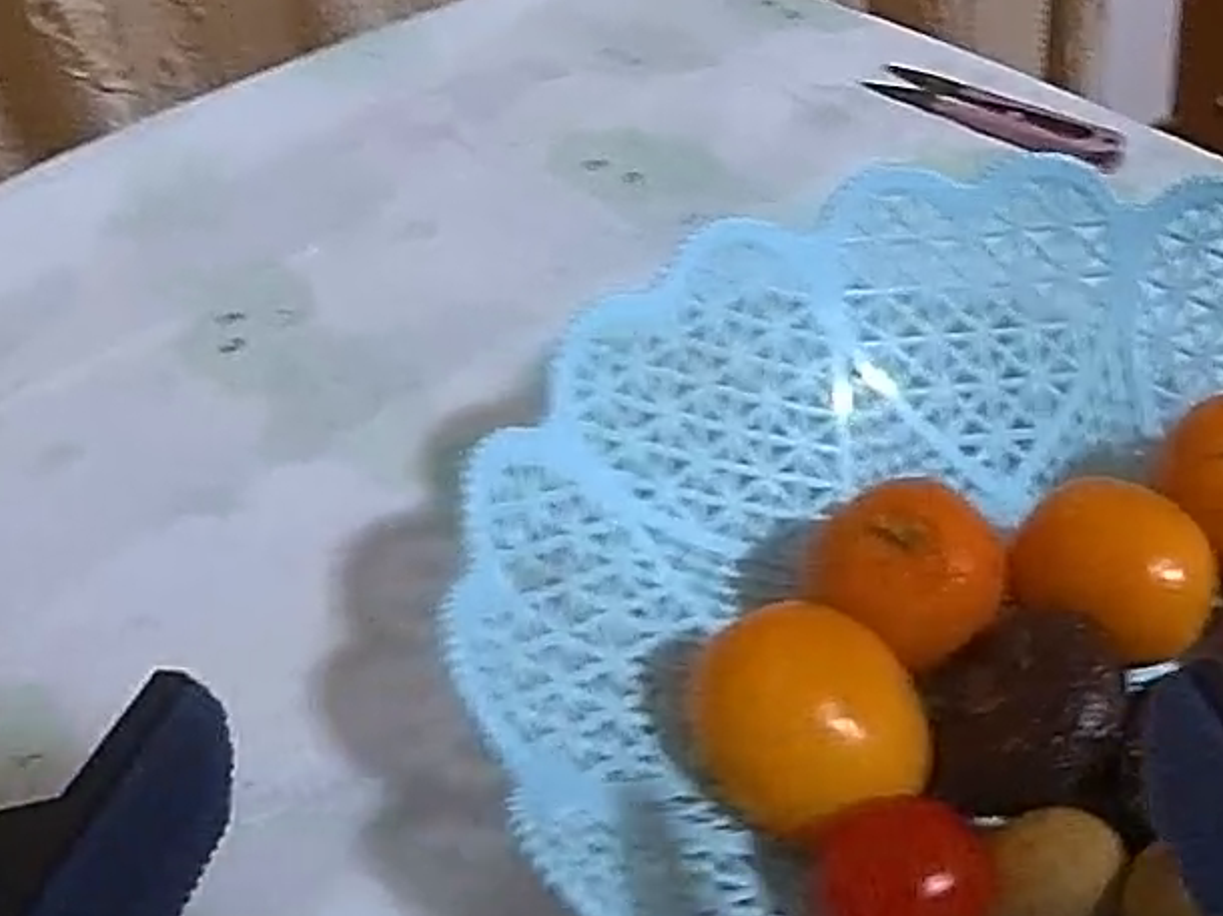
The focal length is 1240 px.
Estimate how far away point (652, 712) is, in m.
0.216
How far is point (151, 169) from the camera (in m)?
0.429
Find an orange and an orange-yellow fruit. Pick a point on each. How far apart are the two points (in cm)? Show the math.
Orange: pixel (802, 710), depth: about 19.1 cm
Orange-yellow fruit: pixel (903, 556), depth: about 21.8 cm
Offset in the image plane: about 2.9 cm
Depth offset = 21.8 - 19.1 = 2.7 cm
Distance = sqrt(offset in the image plane^2 + depth offset^2) = sqrt(2.9^2 + 2.7^2) = 4.0 cm
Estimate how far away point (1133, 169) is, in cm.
37.8
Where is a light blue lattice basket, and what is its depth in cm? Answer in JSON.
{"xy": [1015, 329], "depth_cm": 28.2}
